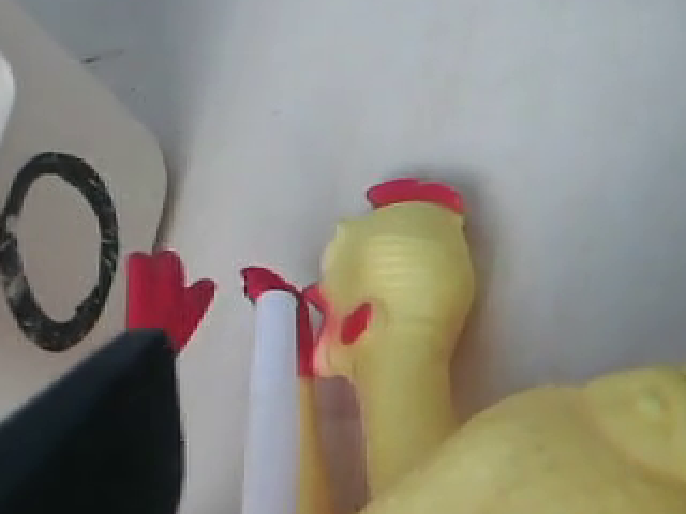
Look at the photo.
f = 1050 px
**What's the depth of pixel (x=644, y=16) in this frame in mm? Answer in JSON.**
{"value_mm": 364}

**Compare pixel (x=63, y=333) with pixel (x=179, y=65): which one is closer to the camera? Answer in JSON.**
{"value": "pixel (x=63, y=333)"}

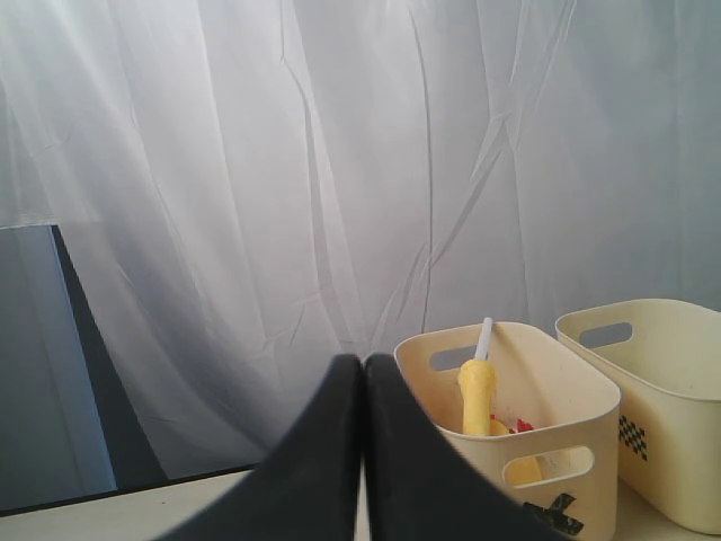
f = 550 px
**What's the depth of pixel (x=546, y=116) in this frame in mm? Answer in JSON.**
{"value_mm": 805}

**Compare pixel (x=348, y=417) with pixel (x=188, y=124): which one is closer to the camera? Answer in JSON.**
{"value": "pixel (x=348, y=417)"}

